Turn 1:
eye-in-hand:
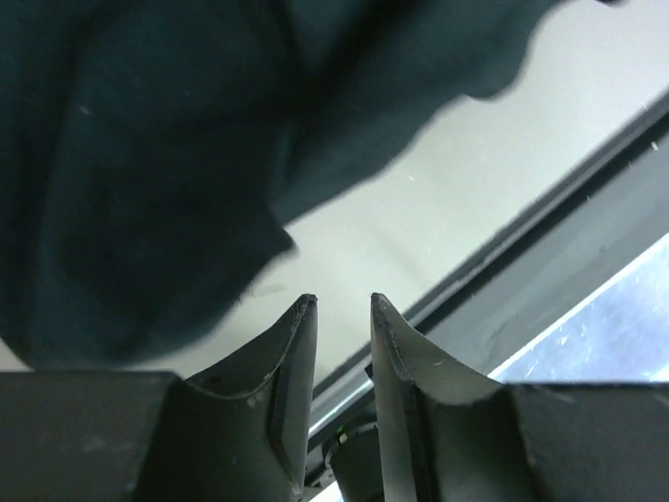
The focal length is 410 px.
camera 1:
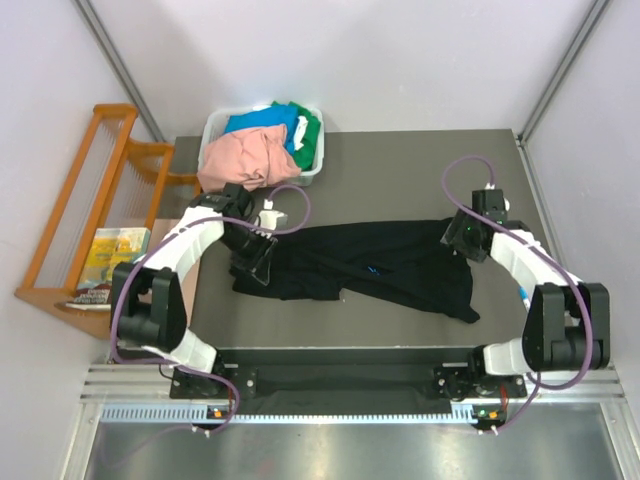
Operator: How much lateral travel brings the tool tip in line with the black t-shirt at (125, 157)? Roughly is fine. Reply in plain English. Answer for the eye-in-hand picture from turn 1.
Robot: Just about 4 inches to the left.
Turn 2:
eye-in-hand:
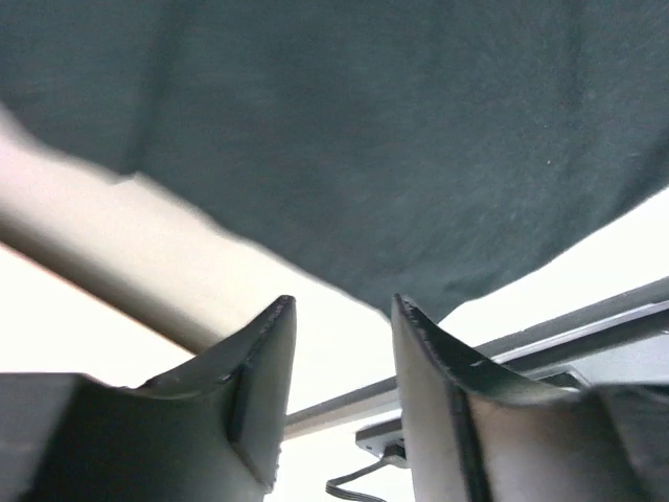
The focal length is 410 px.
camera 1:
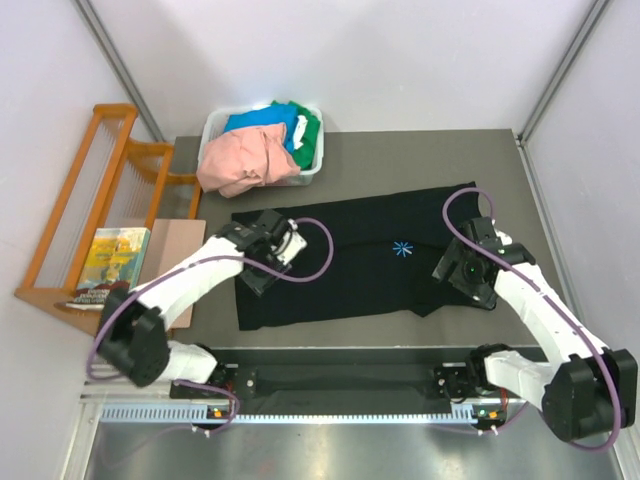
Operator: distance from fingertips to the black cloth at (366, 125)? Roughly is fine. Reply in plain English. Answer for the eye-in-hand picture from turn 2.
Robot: I estimate 3 inches.
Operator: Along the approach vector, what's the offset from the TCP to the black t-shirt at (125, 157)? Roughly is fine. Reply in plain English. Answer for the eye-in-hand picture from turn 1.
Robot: 2 inches in the pointing direction.
